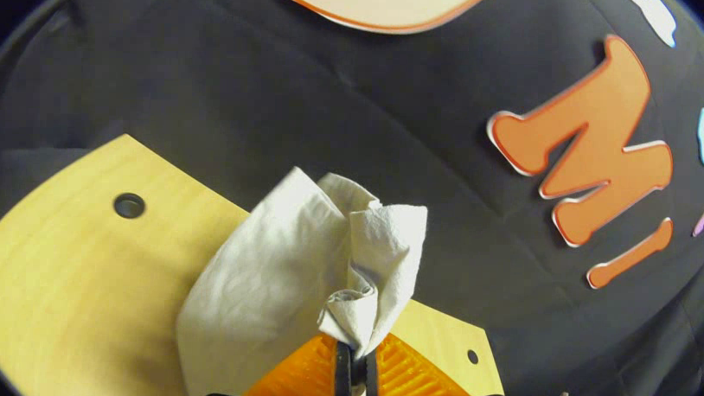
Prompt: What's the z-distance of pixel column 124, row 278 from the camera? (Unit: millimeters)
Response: 191

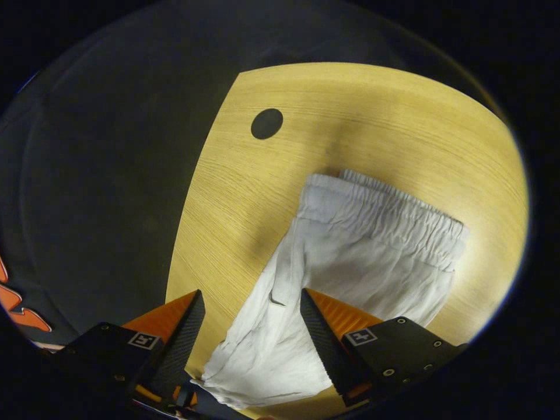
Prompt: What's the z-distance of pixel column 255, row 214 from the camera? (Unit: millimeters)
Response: 250

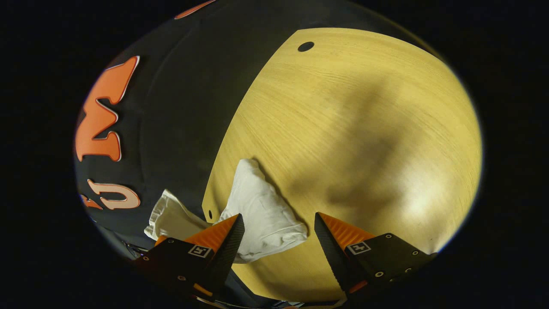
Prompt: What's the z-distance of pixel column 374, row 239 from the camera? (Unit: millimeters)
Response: 63

